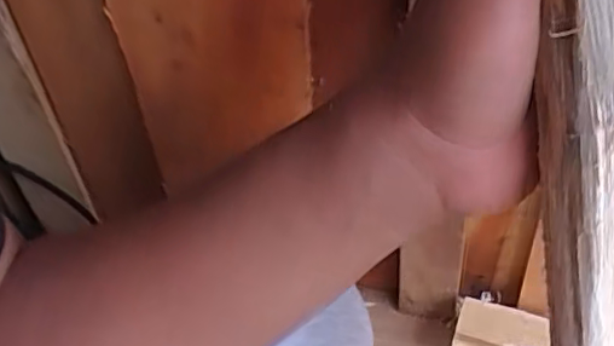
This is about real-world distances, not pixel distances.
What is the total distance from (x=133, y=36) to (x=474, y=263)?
30.0cm

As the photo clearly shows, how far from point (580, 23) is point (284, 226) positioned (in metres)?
0.12

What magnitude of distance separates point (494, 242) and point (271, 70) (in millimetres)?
217

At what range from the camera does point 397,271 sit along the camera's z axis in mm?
575

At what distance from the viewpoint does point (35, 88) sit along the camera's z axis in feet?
1.73

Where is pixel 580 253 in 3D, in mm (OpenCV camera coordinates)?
(80, 23, 199)

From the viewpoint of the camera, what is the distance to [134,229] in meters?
0.28

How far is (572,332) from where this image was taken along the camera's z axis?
216 mm

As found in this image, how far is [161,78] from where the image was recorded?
47.4 centimetres

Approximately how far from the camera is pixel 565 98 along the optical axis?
18.7cm

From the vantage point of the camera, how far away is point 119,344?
280 mm

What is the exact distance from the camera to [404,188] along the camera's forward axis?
0.22 metres

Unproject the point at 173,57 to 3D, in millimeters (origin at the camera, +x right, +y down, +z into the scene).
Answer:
(-81, -70, 459)

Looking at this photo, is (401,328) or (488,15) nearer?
(488,15)

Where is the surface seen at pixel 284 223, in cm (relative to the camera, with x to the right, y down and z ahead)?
(-0.7, 1.7, 24.3)

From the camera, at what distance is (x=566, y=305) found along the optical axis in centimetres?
21.3

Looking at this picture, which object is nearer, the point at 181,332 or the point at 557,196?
the point at 557,196

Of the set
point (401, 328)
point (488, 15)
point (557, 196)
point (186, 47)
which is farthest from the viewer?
point (401, 328)

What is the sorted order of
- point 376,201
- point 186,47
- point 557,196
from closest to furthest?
point 557,196, point 376,201, point 186,47

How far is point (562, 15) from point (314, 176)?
9.2cm

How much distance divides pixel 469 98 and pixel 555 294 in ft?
0.24

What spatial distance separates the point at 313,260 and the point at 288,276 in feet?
0.04

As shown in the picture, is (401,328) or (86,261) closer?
(86,261)
